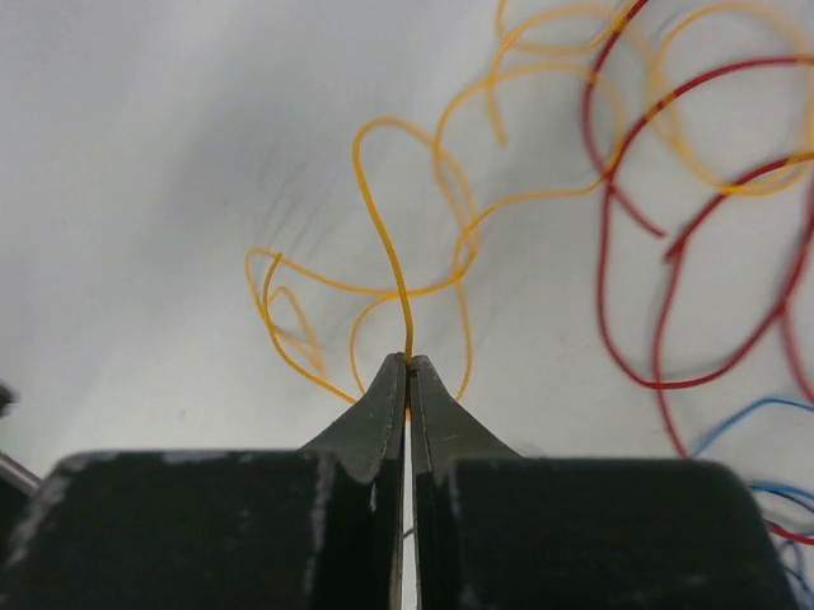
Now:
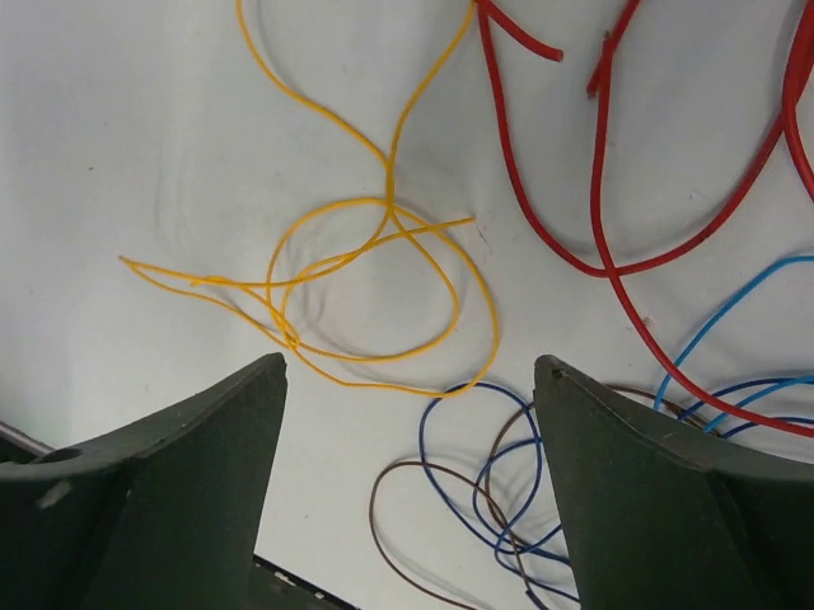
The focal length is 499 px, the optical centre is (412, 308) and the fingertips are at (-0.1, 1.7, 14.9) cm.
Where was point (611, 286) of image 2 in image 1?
[656, 396]
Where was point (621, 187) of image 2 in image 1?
[672, 329]
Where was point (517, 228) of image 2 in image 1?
[590, 341]
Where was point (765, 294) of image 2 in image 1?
[750, 421]
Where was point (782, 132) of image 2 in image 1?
[777, 317]
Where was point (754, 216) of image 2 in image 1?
[752, 367]
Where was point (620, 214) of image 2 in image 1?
[668, 346]
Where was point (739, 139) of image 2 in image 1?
[751, 313]
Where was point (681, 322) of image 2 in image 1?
[695, 431]
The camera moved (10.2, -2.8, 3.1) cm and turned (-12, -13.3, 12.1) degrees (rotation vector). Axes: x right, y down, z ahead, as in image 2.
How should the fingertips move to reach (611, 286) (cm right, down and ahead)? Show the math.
In image 1: (656, 396)
Lens distortion: small
With the camera's turn undone = (656, 396) rotated by (12, 13.3, -12.1) degrees = (823, 222)
Parallax in x = 823 − 611 = 212 px
Pixels from centre = 823 − 412 = 411 px
Depth = (focal length × move right − pixels from centre × move ahead) / parallax = (499 × 10.2 − 411 × 3.1) / 212 = (5089.8 − 1274.1) / 212 = 3815.7 / 212 = 18.0 cm
Right of the camera = (x − centre x) × depth / focal length = (611 − 412) × 18.0 / 499 = 7.2 cm
Down from the camera = (y − centre y) × depth / focal length = (286 − 308) × 18.0 / 499 = -0.8 cm
Offset = (right, down, depth) − fingertips = (7.2, -0.8, 18.0) − (-0.1, 1.7, 14.9) = (7.3, -2.5, 3.1) cm
Would the fingertips close on that exact spot? no
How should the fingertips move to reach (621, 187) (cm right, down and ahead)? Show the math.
In image 1: (672, 329)
Lens distortion: small
With the camera's turn undone = (672, 329) rotated by (12, 13.3, -12.1) degrees = (839, 138)
Parallax in x = 839 − 621 = 218 px
Pixels from centre = 839 − 412 = 427 px
Depth = (focal length × move right − pixels from centre × move ahead) / parallax = (499 × 10.2 − 427 × 3.1) / 218 = (5089.8 − 1323.7) / 218 = 3766.1 / 218 = 17.3 cm
Right of the camera = (x − centre x) × depth / focal length = (621 − 412) × 17.3 / 499 = 7.2 cm
Down from the camera = (y − centre y) × depth / focal length = (187 − 308) × 17.3 / 499 = -4.2 cm
Offset = (right, down, depth) − fingertips = (7.2, -4.2, 17.3) − (-0.1, 1.7, 14.9) = (7.3, -5.9, 2.4) cm
Would the fingertips close on that exact spot? no
